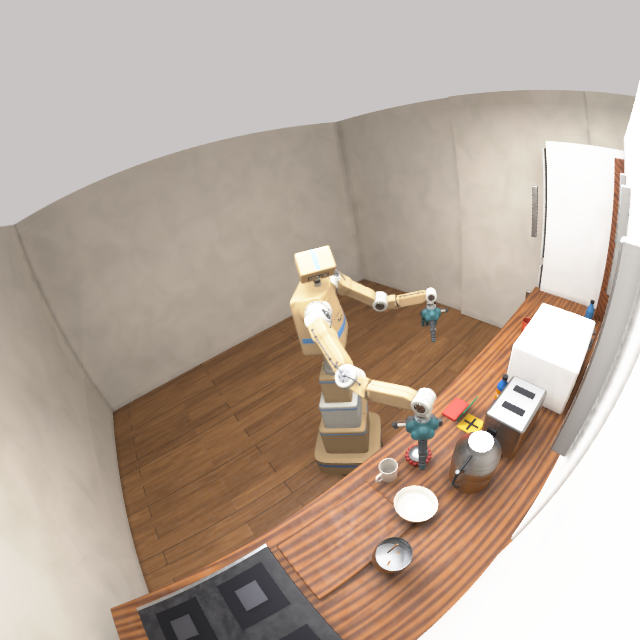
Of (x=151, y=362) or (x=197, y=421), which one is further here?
(x=151, y=362)

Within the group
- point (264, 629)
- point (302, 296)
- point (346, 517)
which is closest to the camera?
point (264, 629)

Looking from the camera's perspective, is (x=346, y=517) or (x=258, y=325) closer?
(x=346, y=517)

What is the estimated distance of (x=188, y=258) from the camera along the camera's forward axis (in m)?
3.40

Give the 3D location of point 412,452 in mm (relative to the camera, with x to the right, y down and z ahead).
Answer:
(404, 579, 1198)

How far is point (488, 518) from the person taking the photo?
88.7cm

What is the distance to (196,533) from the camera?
1.83m

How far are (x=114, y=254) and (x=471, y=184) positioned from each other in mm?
4028

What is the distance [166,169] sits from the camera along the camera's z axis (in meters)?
2.88

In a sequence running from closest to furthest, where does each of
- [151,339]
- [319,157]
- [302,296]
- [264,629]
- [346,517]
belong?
[264,629]
[346,517]
[302,296]
[151,339]
[319,157]

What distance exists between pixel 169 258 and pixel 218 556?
3.12m

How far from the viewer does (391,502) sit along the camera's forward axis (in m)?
1.08

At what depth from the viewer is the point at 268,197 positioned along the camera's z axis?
3.75 meters

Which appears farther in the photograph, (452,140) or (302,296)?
(452,140)

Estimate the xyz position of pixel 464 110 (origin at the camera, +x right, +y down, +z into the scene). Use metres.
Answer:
(1.485, -2.152, 2.351)

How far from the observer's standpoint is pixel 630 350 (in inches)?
6.85

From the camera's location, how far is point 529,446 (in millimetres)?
1093

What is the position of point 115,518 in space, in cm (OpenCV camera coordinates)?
(-170.4, 165.4, 173.8)

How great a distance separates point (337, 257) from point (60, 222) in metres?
3.94

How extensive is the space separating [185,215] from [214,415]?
2.31 m

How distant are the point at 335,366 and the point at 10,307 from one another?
8.867ft

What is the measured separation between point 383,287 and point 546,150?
3.38m

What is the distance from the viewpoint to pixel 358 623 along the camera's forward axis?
0.66 m
